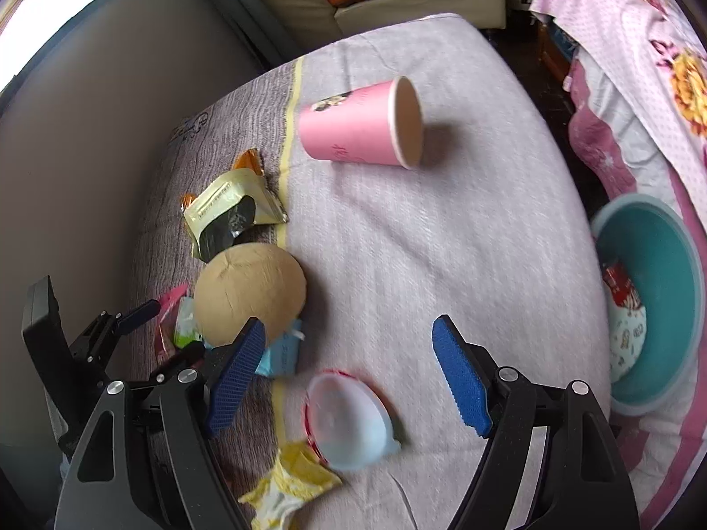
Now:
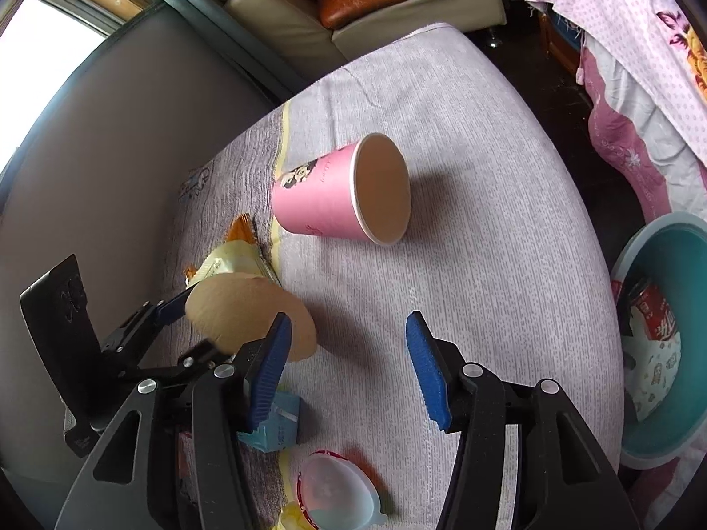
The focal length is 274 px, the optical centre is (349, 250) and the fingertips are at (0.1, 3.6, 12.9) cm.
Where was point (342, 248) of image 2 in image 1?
[355, 175]
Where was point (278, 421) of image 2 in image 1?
[282, 340]
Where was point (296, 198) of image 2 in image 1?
[329, 119]
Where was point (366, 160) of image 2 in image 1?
[402, 93]
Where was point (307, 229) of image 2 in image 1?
[333, 149]
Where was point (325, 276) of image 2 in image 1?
[338, 198]
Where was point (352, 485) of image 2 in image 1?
[362, 409]
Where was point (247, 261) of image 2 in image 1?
[255, 187]
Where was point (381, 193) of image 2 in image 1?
[407, 123]
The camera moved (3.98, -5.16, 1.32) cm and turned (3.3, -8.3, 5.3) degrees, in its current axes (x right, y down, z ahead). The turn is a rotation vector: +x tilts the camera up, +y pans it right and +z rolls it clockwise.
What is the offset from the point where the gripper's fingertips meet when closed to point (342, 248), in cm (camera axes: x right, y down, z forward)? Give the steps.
Match in image 1: (355, 175)
Lens distortion: small
With the camera's turn undone = (355, 175) rotated by (-3.3, 8.3, -5.3) degrees = (388, 189)
Shift in y = 189 - 248 = -59 px
Pixels from centre = 189 - 250 = -61 px
Depth = (focal length * move down - pixels from centre * move ahead) / shift = (274 * (-5.16) - (-61) * 1.32) / (-59) = (-1413.84 - (-80.52)) / (-59) = -1333.32 / (-59) = 22.6 cm
Right of the camera = (x - centre x) * depth / focal length = (342 - 349) * 22.6 / 274 = -0.6 cm
Down from the camera = (y - centre y) * depth / focal length = (248 - 250) * 22.6 / 274 = -0.2 cm
From the fingertips = (right, down, depth) - fingertips = (-0.6, -0.2, 22.6) - (0.1, 3.6, 12.9) = (-0.7, -3.8, 9.7) cm
Is that point where the fingertips would close? no
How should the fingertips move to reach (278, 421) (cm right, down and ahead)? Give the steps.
Match in image 1: (282, 340)
Lens distortion: too large to triangulate
Depth by eye ≈ 17.4 cm
Right of the camera ≈ -5.4 cm
Down from the camera ≈ 13.0 cm
From the fingertips = (right, down, depth) - fingertips = (-5.4, 13.0, 17.4) - (0.1, 3.6, 12.9) = (-5.5, 9.4, 4.5) cm
Is that point where the fingertips would close? no
